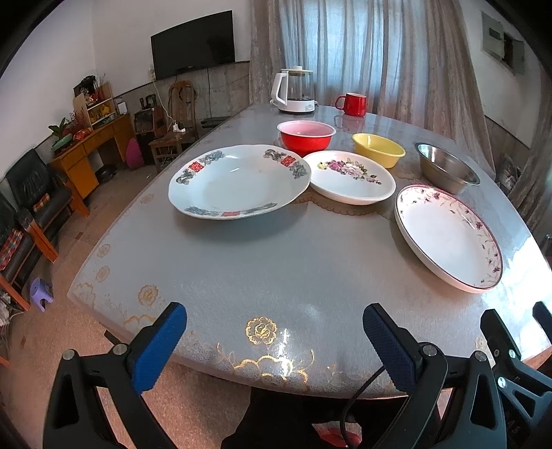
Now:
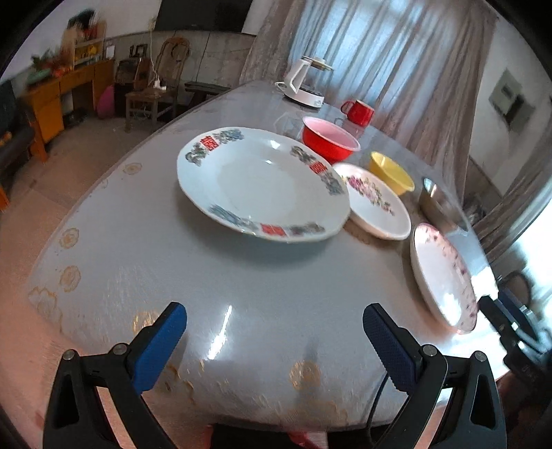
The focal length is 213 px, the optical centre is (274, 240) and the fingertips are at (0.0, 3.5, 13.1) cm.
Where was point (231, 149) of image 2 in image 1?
[215, 167]
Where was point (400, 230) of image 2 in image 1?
[381, 194]
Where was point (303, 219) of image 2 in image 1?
[265, 203]
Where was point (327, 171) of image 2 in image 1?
[295, 161]
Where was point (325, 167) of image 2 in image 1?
[294, 158]
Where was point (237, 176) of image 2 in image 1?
[220, 185]
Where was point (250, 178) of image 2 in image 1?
[230, 184]
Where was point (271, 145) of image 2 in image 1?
[248, 154]
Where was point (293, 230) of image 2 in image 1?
[249, 210]
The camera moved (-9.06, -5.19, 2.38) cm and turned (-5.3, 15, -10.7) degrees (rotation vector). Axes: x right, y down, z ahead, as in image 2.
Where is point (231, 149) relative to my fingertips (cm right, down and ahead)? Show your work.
Same point in image 1: (215, 167)
Lens distortion: small
Without the rotation = (215, 167) rotated by (5.3, -15, 10.7) degrees = (165, 117)
Parallax in x = 165 - 231 = -66 px
Pixels from centre = 165 - 274 = -109 px
Depth = (focal length × move right - pixels from centre × move ahead) / parallax = (213 × (-9.06) - (-109) × 2.38) / (-66) = (-1929.78 - (-259.42)) / (-66) = -1670.36 / (-66) = 25.3 cm
Right of the camera ≈ -5.6 cm
Down from the camera ≈ -11.7 cm
From the fingertips = (right, down, depth) - fingertips = (-5.6, -11.7, 25.3) - (0.0, 3.5, 13.1) = (-5.6, -15.2, 12.2) cm
Would the fingertips close on that exact spot? no
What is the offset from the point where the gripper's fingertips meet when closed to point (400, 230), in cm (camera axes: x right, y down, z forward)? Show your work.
Same point in image 1: (381, 194)
Lens distortion: too large to triangulate
Depth ≈ 26.6 cm
Right of the camera ≈ 18.1 cm
Down from the camera ≈ -1.4 cm
From the fingertips = (right, down, depth) - fingertips = (18.1, -1.4, 26.6) - (0.0, 3.5, 13.1) = (18.1, -4.9, 13.5) cm
Would the fingertips close on that exact spot? no
